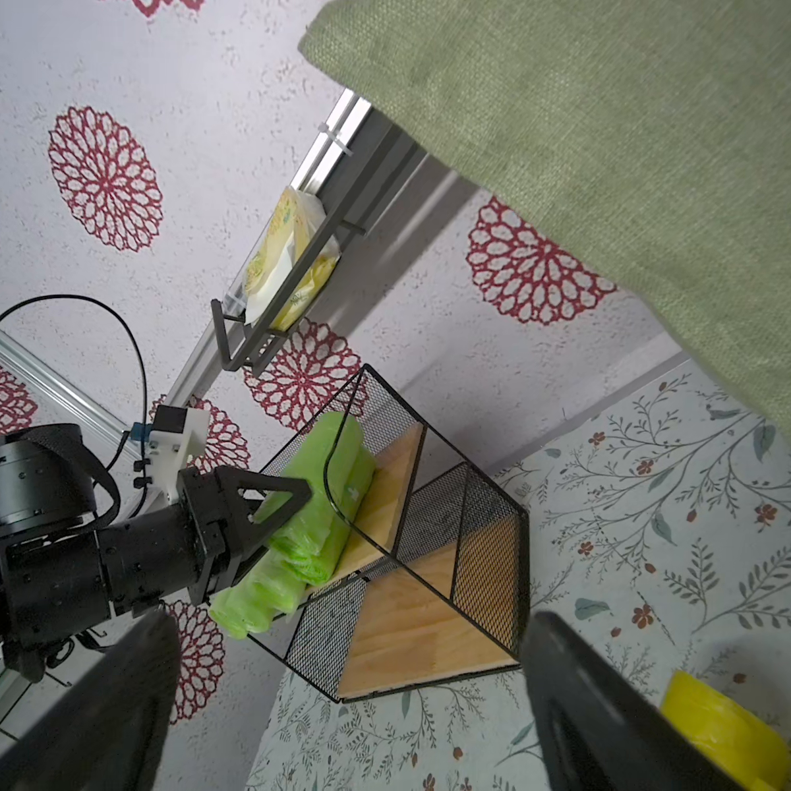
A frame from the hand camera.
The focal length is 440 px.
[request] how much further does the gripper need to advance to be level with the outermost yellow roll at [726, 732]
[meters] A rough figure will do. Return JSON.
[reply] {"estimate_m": 0.07}
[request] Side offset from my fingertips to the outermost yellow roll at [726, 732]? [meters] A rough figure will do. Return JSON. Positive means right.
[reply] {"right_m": 0.19}
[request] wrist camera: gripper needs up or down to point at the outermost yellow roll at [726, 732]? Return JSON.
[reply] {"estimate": "down"}
